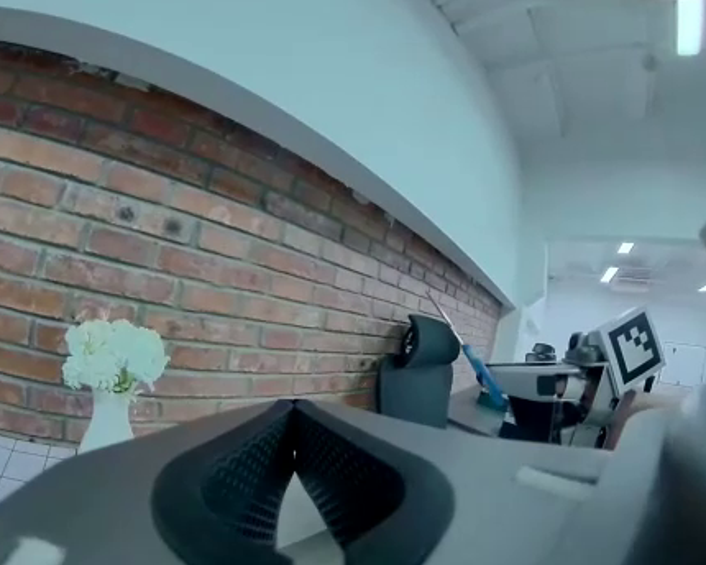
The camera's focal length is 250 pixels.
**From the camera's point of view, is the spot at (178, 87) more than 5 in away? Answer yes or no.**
yes

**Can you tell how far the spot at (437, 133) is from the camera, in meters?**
0.770 m

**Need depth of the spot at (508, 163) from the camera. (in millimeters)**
1747 mm

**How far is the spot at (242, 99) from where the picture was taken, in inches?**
12.5 in

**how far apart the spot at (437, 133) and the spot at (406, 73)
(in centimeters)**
22.1 cm

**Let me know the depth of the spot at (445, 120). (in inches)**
32.8 in

